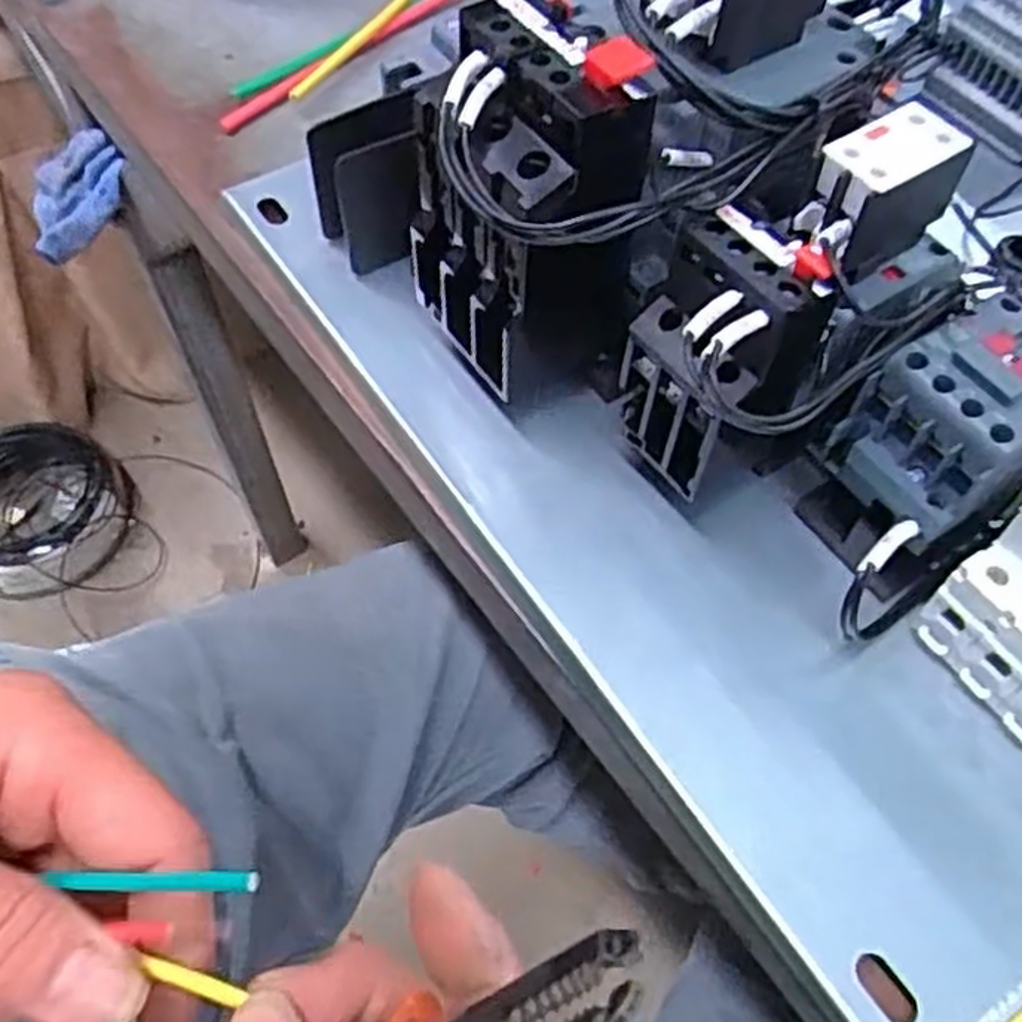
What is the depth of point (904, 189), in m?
0.28
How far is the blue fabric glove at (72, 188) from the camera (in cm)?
61.0
